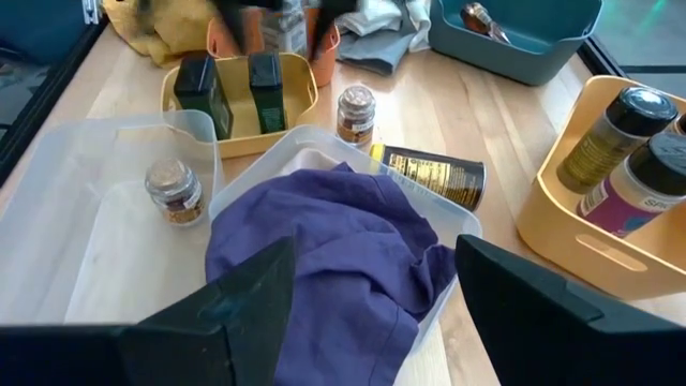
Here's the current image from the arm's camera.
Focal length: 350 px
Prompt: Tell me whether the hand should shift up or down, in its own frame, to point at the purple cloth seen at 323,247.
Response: down

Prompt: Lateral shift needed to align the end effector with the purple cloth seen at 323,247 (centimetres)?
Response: 2.3 left

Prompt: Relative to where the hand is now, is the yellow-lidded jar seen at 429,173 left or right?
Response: right

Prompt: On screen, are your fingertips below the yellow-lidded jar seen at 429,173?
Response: yes

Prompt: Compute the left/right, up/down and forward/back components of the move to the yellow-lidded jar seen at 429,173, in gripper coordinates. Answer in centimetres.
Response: 7.0 right / 4.0 down / 21.0 forward

